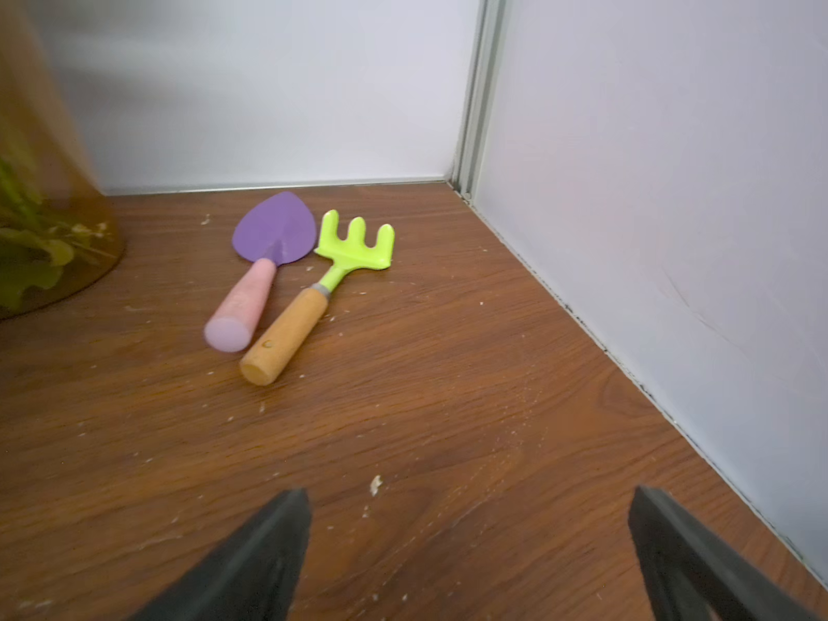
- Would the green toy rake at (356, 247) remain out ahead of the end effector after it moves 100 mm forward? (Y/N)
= Y.
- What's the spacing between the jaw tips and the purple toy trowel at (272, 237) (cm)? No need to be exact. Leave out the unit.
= 35
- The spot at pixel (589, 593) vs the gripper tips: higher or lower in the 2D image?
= Lower.
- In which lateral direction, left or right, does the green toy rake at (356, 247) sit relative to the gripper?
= left
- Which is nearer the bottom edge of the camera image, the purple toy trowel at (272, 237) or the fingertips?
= The fingertips.
